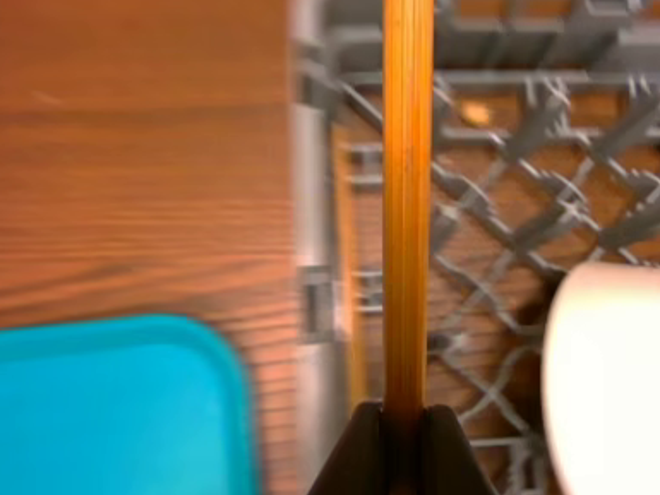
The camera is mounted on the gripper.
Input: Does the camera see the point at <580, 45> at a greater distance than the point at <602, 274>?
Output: Yes
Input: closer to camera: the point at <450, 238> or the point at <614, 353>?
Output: point at <614, 353>
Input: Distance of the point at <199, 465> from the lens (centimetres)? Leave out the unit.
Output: 30.3
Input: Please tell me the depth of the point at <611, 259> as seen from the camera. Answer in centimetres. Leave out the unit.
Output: 30.0
